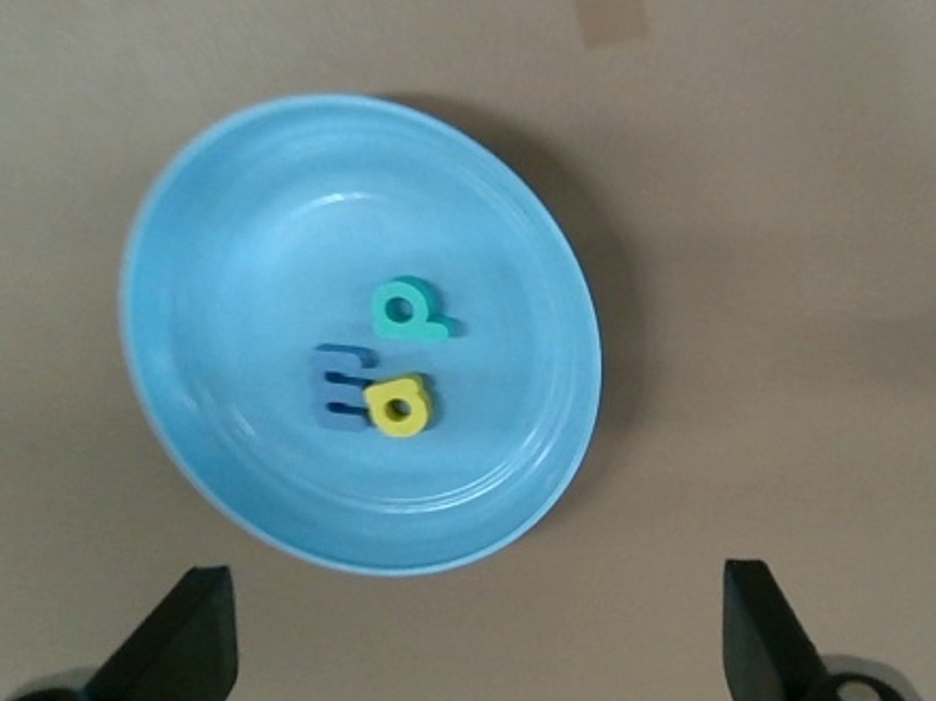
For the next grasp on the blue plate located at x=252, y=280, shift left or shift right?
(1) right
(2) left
2
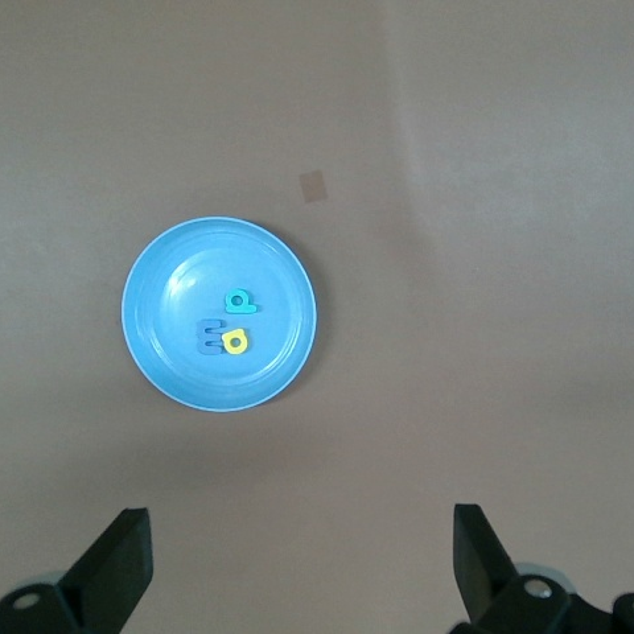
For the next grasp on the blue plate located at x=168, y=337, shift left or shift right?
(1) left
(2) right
1
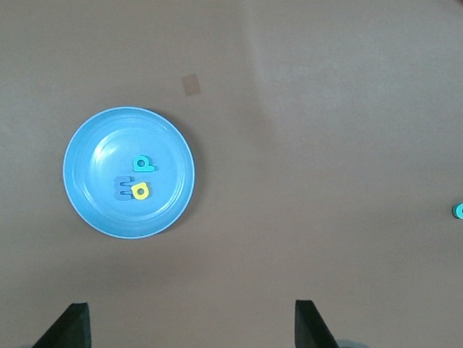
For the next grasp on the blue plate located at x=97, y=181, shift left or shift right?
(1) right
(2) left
2
